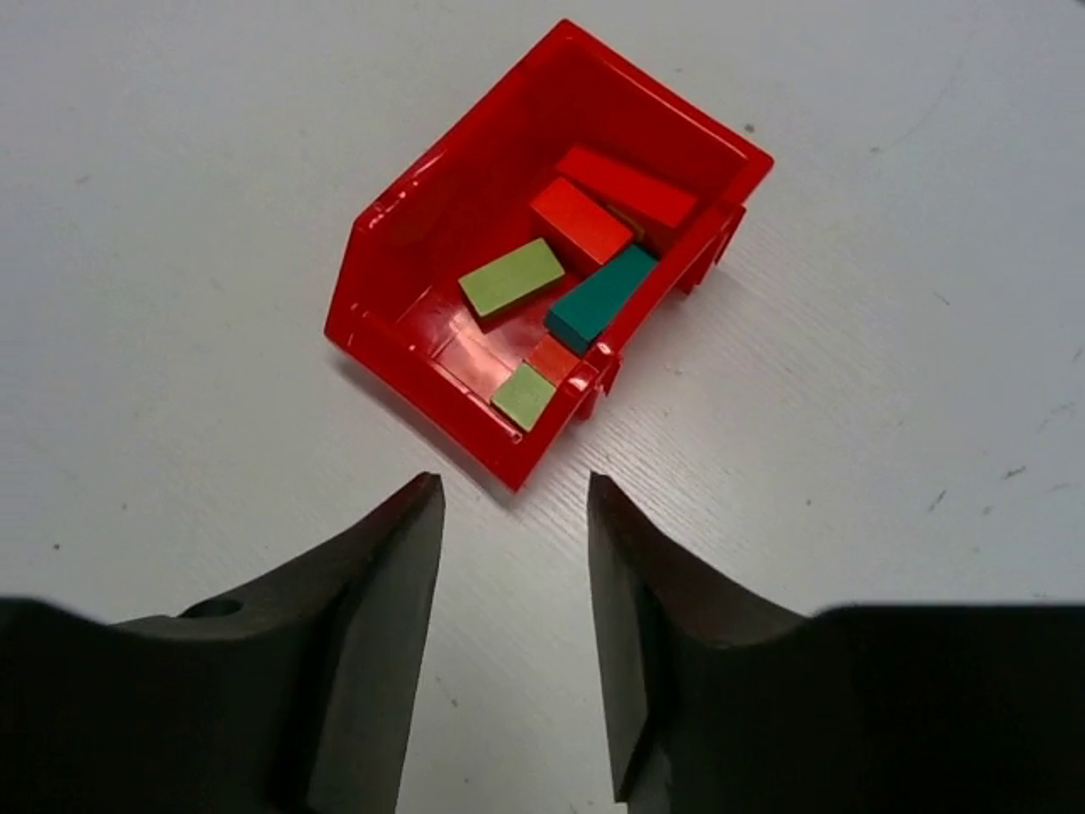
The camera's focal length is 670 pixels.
Please state which is bigger in real life, the lime-green block seen at x=495, y=287 or the red plastic bin seen at x=453, y=212. Answer in JSON.
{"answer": "red plastic bin"}
How should the lime-green block seen at x=495, y=287 be displaced, using the camera's left/right, up/down and forward/back directions, so that it sits where the teal bar seen at x=582, y=314 is? Use cm. Positive means right and down and forward. Answer in JSON.
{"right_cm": 4.2, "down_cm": 1.8, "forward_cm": -2.8}
